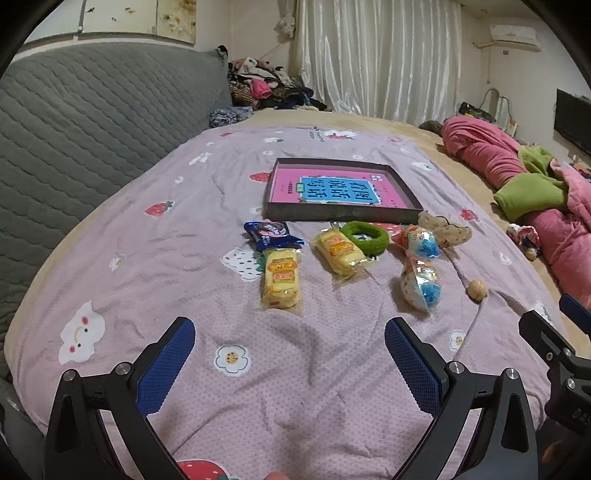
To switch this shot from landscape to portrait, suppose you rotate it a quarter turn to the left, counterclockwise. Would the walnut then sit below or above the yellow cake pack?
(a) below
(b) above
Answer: b
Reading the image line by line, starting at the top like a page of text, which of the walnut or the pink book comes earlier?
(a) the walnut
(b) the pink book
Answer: b
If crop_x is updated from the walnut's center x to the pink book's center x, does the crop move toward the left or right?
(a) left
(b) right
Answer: a
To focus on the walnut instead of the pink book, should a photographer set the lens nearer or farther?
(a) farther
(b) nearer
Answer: b
